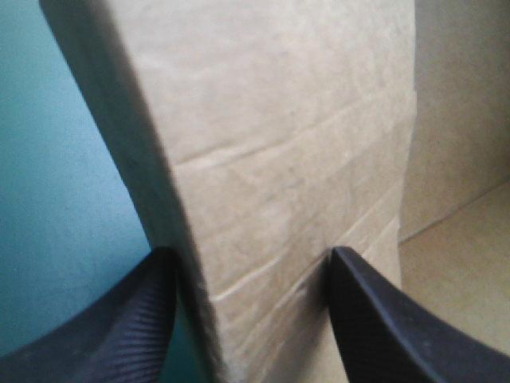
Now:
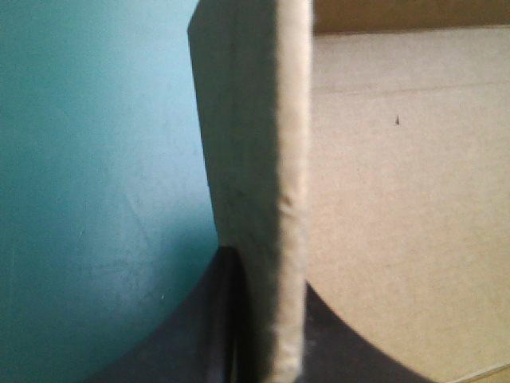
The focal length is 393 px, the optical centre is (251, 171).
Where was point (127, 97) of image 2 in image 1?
[39, 129]
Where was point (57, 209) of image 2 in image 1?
out of view
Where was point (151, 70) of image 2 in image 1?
[60, 101]
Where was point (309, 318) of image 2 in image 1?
on the gripper
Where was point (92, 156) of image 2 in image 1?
[12, 189]
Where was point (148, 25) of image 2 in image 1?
[51, 60]
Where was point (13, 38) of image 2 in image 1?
out of view
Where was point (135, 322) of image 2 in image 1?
hidden
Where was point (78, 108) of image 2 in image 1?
out of view
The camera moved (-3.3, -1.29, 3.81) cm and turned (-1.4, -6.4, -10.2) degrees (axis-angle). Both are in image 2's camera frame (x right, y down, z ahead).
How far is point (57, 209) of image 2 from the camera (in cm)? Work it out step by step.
In image 1: out of view, so can't triangulate
Depth by eye ≈ 27.6 cm
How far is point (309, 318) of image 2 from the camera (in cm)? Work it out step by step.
In image 1: it moves with the camera, so can't triangulate
Depth by eye ≈ 7.8 cm
